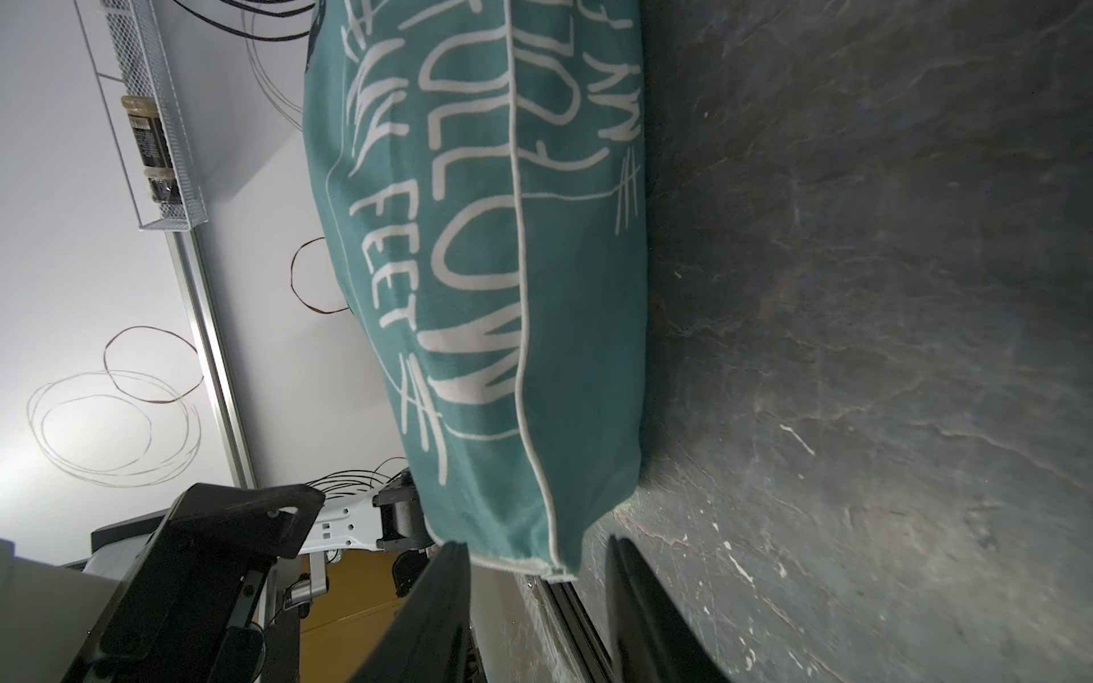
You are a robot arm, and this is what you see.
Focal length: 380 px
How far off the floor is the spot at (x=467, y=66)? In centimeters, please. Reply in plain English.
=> It's 11.0 centimetres up.
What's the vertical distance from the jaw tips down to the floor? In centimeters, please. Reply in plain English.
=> I'd estimate 12.2 centimetres.
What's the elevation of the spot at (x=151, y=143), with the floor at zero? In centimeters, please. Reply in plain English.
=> It's 35.7 centimetres up.
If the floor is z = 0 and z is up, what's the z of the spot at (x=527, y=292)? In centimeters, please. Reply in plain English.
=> Its height is 9.9 centimetres.
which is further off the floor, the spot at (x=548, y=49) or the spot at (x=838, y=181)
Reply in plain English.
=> The spot at (x=548, y=49) is higher.
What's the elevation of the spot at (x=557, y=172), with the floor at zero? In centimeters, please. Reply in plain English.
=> Its height is 8.0 centimetres.
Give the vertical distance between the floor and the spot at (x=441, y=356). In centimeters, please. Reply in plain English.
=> Its height is 13.1 centimetres.
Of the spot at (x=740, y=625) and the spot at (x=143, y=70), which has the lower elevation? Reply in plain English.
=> The spot at (x=740, y=625) is lower.
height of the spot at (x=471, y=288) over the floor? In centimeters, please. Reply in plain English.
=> Its height is 11.8 centimetres.
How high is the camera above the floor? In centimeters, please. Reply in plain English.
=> The camera is at 15.7 centimetres.
